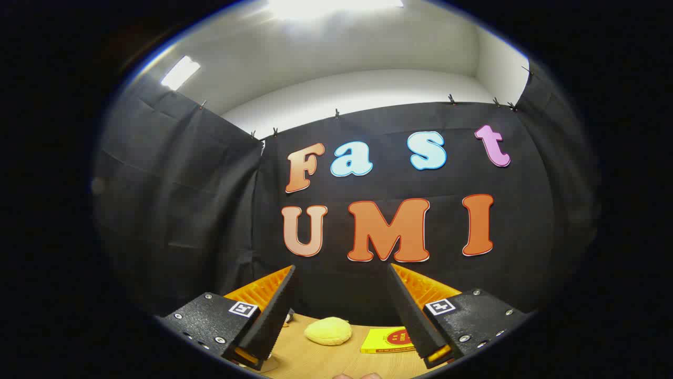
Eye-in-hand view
The spot at (x=312, y=93) has a depth from the camera of 150.1 centimetres.
In this image, the depth of the spot at (x=477, y=179) is roughly 58.9 centimetres.
Along the camera's viewing axis, the spot at (x=422, y=82) is 112.0 centimetres out.
The z-distance from the camera to the spot at (x=320, y=128) is 108.1 centimetres.
In the real scene, the spot at (x=284, y=156) and the spot at (x=343, y=135) are separated by 45.3 centimetres, point to point.
The spot at (x=284, y=156) appears at a camera distance of 114.2 centimetres.
Of the spot at (x=379, y=280) and the spot at (x=343, y=135), nearest the camera position is the spot at (x=379, y=280).
